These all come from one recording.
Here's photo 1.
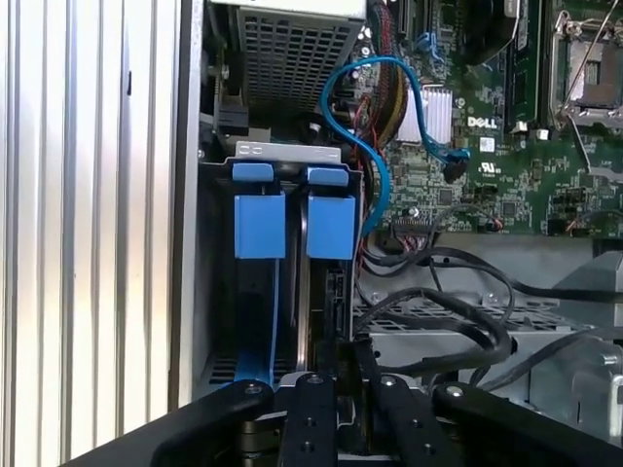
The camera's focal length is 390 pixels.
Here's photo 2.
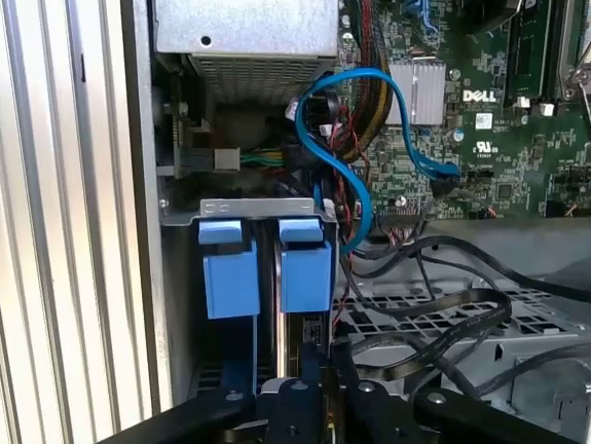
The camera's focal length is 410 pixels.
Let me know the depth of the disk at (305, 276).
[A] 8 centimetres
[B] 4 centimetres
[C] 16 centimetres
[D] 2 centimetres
[C]
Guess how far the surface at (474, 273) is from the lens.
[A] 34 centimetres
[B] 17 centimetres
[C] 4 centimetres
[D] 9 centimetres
[A]
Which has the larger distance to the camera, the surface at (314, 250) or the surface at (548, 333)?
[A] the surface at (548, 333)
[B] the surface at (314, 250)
[A]
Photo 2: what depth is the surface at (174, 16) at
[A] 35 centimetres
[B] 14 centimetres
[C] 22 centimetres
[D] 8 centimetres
[B]
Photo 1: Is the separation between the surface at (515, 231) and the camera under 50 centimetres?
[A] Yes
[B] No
[A]
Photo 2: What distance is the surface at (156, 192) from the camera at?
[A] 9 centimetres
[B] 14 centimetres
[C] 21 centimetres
[B]
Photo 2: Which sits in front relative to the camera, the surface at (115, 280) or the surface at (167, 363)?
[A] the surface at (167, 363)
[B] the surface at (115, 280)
[A]
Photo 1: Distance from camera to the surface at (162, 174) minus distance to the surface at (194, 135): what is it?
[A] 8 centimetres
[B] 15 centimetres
[B]
